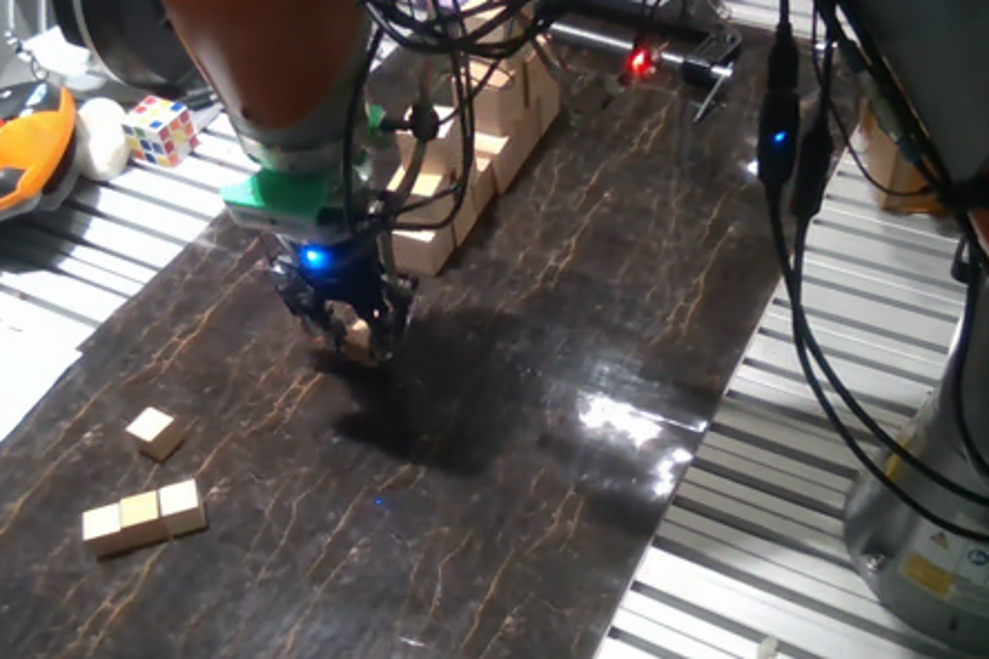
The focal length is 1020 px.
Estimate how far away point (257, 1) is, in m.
0.629
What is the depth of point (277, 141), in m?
0.729
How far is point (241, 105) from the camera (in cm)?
70.4
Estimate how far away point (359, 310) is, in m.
0.904
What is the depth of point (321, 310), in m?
0.922
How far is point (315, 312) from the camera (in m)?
0.935
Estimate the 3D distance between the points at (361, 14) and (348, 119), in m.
0.078
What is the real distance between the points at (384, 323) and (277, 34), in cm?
32.7
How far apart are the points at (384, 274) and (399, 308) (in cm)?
3.2
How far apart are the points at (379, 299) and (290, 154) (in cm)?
21.0
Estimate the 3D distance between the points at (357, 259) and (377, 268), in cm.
3.7
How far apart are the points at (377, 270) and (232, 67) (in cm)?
25.0
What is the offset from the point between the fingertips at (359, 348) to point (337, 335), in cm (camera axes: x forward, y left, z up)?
-0.5, 2.0, 1.3
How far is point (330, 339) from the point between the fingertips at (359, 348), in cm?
3.0
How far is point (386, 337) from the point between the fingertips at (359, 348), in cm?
4.6
